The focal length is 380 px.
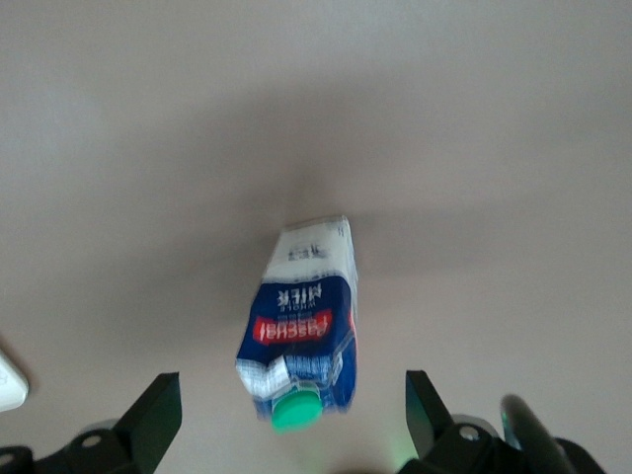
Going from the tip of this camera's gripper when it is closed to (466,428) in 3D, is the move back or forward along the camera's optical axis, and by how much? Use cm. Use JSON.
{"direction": "back", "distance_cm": 5.8}

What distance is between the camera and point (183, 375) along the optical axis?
0.519 m

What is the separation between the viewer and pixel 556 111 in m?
0.349

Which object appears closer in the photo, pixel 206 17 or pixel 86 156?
pixel 206 17

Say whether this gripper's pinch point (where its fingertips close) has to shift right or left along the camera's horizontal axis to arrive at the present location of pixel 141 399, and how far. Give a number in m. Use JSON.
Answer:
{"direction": "left", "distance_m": 0.048}

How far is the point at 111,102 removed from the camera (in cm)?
35.8

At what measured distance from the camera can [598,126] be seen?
1.161ft

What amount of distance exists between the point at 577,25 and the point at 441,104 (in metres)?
0.122

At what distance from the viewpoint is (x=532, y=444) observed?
0.324 ft

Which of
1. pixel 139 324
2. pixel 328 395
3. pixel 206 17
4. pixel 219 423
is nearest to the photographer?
pixel 328 395

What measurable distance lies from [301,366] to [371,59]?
0.263 meters

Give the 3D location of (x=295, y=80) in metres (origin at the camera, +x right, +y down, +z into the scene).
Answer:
(-0.020, -0.143, 0.344)

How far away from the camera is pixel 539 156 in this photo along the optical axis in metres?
0.368

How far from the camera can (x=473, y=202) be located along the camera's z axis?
1.287ft

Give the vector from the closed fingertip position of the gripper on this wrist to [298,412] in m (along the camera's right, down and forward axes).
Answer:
(-0.002, 0.054, 0.086)

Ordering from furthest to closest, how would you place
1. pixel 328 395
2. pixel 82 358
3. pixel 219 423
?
pixel 219 423, pixel 82 358, pixel 328 395

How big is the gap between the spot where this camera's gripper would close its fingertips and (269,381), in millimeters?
81

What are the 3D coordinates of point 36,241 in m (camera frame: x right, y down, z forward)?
(-0.320, 0.003, 0.429)

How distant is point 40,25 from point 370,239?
0.362 m

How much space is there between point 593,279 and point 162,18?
51.6cm

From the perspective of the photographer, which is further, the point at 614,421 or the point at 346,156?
the point at 614,421

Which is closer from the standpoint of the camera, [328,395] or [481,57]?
[328,395]

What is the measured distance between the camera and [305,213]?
40.4cm

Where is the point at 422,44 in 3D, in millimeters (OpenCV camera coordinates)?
(90, -167, 328)

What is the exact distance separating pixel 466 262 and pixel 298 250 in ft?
0.639

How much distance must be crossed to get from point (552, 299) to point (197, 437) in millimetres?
532

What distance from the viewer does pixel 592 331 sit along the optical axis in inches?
18.19
